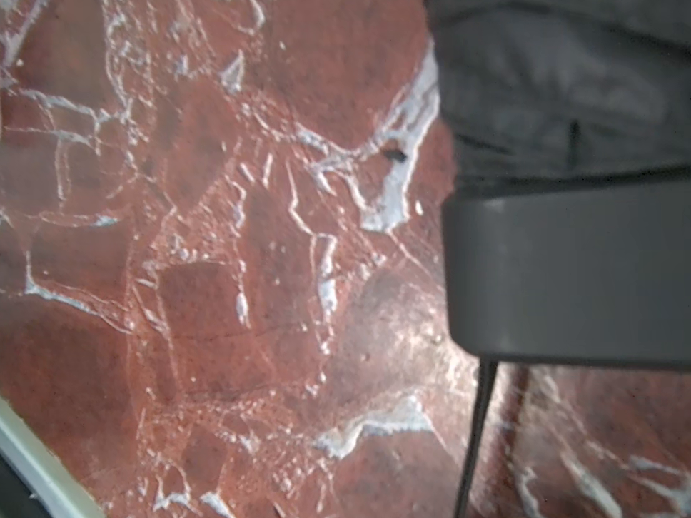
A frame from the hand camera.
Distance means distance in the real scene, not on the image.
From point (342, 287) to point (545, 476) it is 0.057 meters.
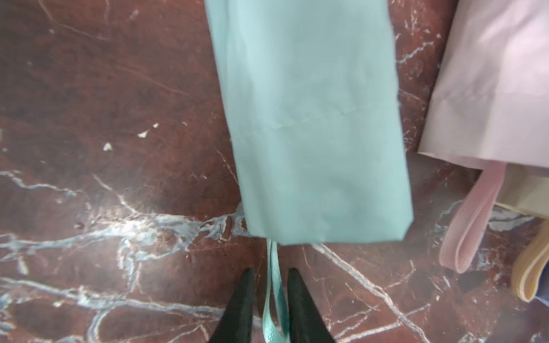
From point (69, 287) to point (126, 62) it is 0.098 meters.
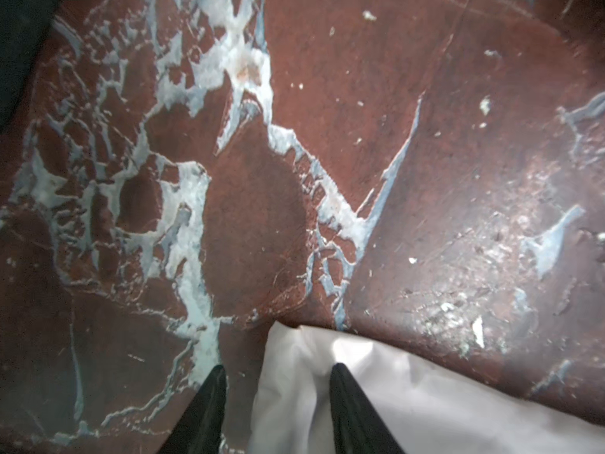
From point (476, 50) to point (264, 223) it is 0.095 meters.
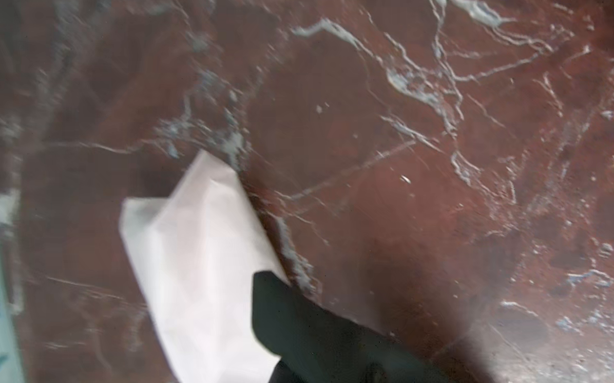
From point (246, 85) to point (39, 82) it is 0.149 meters.
